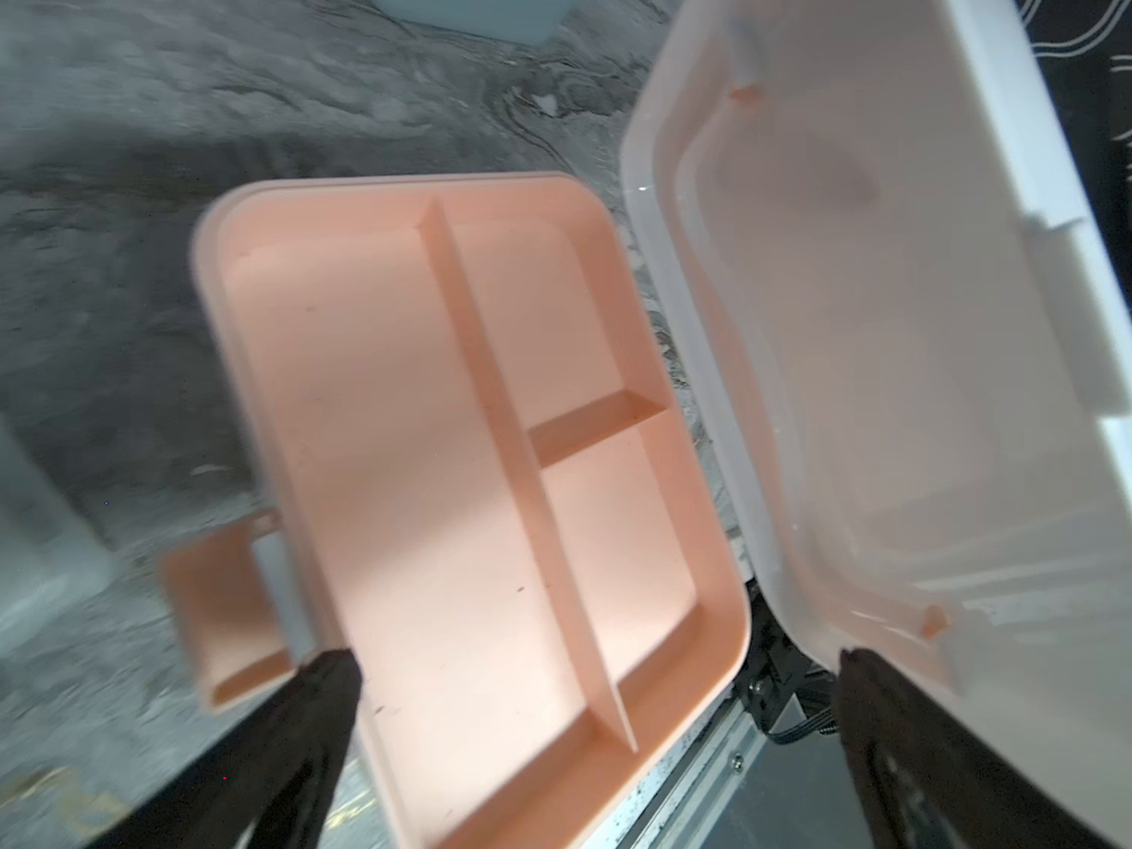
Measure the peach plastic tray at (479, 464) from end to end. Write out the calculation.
Real size ≈ 21.7 cm
Edges: (377, 179), (603, 815)
Size in the image = √((603 - 377)² + (815 - 179)²) = 675 px
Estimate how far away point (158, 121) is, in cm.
24.9
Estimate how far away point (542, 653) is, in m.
0.196
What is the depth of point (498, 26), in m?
0.374
